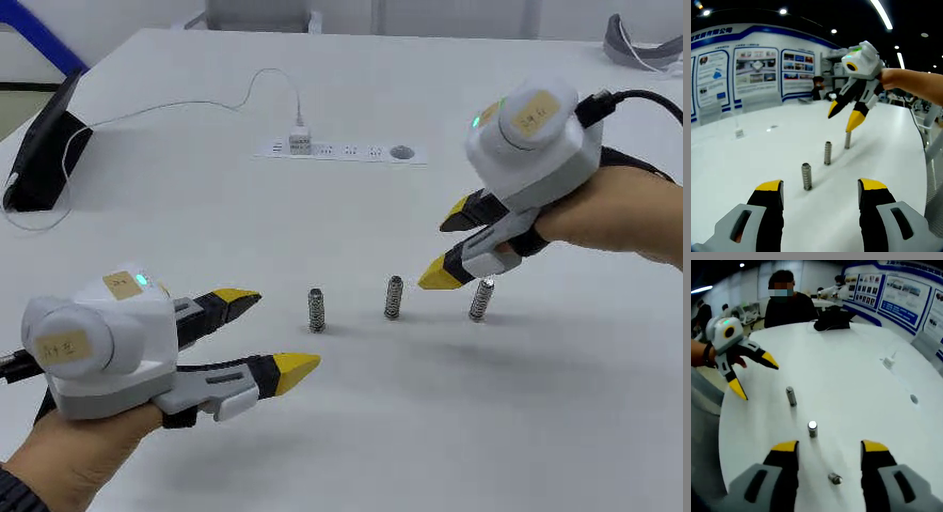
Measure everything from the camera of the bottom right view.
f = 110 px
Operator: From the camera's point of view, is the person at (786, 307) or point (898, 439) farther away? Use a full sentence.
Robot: Of the pair point (898, 439) and the person at (786, 307), the one farther out is the person at (786, 307).
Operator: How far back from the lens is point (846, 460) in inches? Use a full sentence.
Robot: From the lens, point (846, 460) is about 7 inches away.
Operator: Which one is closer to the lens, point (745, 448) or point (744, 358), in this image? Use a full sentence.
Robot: Between point (745, 448) and point (744, 358), the one closer to the camera is point (745, 448).
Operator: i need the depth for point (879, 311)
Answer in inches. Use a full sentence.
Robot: Seen from the camera, point (879, 311) lies at a depth of 74 inches.
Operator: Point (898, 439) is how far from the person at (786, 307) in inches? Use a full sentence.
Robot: The distance of the person at (786, 307) from point (898, 439) is about 42 inches.
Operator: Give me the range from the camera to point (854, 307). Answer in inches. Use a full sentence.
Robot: Measured from the camera, point (854, 307) is 107 inches away.
